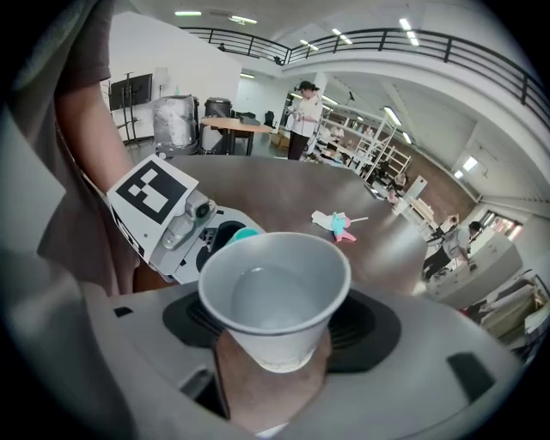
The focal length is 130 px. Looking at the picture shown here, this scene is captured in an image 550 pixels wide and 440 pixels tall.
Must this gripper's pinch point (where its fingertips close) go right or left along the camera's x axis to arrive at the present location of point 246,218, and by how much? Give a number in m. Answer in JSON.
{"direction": "left", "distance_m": 0.036}

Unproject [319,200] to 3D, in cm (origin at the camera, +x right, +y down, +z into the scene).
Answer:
(15.7, -5.2, 46.8)

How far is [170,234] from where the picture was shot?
0.105 metres

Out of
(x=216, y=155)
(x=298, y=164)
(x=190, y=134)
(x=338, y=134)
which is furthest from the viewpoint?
(x=338, y=134)

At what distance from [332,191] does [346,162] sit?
326.5 centimetres

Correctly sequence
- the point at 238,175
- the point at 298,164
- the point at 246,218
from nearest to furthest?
the point at 246,218, the point at 238,175, the point at 298,164

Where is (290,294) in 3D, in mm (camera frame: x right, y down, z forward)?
(11, 67, 98)

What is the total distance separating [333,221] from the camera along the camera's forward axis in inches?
14.57

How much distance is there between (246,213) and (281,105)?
20.443 feet

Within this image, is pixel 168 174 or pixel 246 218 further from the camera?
pixel 246 218

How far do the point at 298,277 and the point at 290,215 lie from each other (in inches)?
10.77

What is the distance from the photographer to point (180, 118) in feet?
5.164

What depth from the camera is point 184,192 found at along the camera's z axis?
0.373 feet

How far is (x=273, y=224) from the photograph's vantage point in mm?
327

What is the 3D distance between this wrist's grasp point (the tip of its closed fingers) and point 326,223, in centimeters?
30.6

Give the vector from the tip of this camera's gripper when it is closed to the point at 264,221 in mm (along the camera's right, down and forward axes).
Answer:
(-26, -36, 221)

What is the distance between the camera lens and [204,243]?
0.426ft

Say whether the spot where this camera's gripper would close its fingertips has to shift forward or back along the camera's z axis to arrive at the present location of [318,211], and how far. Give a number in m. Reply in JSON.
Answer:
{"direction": "forward", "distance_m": 0.281}

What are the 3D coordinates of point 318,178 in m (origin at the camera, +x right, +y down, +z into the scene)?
(0.208, -0.183, 0.621)

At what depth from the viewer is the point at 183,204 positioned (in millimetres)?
113

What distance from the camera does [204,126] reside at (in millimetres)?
1786

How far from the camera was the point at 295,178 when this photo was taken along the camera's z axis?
547 millimetres

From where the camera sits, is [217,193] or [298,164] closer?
[217,193]

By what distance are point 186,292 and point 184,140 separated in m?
2.782

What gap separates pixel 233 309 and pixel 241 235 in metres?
0.064

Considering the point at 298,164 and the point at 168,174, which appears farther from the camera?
the point at 298,164

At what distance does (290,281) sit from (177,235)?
0.114 m
